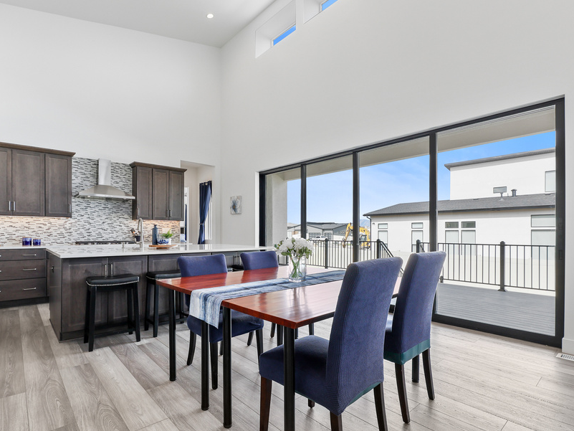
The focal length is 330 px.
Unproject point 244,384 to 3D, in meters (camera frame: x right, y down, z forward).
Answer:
(-0.30, 1.18, 2.30)

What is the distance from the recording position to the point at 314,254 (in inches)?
212

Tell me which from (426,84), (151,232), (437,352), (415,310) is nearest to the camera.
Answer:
(415,310)

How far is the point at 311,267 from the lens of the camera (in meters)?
5.10

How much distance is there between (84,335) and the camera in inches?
123

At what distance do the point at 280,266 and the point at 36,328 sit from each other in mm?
2798

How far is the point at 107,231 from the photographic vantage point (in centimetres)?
604

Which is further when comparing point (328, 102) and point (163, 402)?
point (328, 102)

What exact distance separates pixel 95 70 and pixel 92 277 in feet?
15.4

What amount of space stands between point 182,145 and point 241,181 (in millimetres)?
1493

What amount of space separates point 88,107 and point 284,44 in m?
3.72

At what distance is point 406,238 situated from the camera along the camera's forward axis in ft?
14.0

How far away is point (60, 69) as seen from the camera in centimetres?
566

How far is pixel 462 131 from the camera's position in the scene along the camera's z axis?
3.75 metres

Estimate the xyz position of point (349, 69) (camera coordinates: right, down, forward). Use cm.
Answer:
(88, -208, 475)

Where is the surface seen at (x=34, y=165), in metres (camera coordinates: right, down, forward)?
(-4.01, -0.79, 5.08)

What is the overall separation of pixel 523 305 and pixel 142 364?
12.6 ft

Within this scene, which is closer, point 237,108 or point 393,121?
point 393,121

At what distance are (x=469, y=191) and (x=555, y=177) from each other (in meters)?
0.76

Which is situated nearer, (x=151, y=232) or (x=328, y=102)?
(x=328, y=102)

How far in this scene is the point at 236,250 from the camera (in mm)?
4304

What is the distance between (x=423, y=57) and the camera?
390 centimetres

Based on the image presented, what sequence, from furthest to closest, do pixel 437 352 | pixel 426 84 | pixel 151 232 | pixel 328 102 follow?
pixel 151 232
pixel 328 102
pixel 426 84
pixel 437 352
